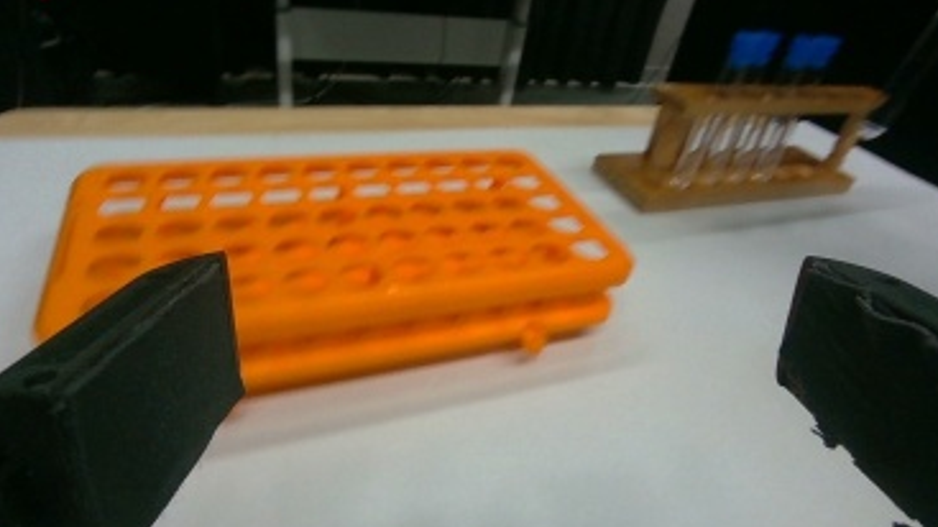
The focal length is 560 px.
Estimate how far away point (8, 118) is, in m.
0.426
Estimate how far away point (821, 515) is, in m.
0.223
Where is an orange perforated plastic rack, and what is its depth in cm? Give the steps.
Position in the image: (415, 259)
Endpoints: (47, 284), (632, 260)
Size in pixels = √((632 - 47)² + (284 - 260)²) = 585 px
Physical size ≈ 24.2 cm
Distance from the camera = focal length · physical size / size in pixels = 560 · 24.2 / 585 = 23.2 cm
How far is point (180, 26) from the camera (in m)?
1.541
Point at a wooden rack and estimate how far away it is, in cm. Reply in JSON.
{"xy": [637, 172], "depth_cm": 43.1}
